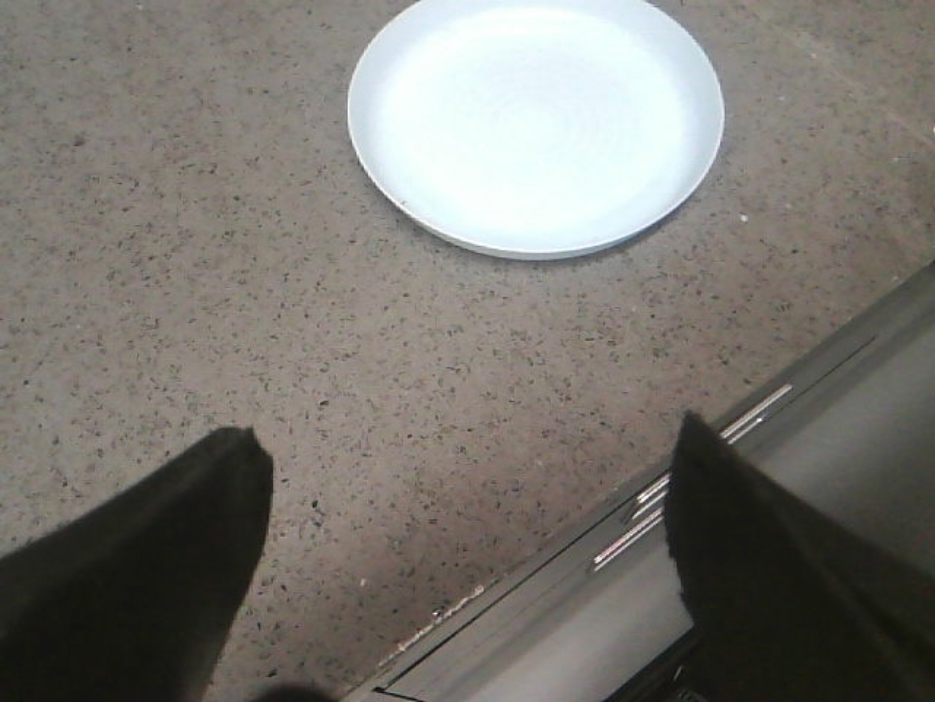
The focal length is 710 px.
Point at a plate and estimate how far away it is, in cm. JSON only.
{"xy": [544, 127], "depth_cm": 36.5}
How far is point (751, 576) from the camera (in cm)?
8.9
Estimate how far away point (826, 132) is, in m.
0.366
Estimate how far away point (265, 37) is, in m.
0.408
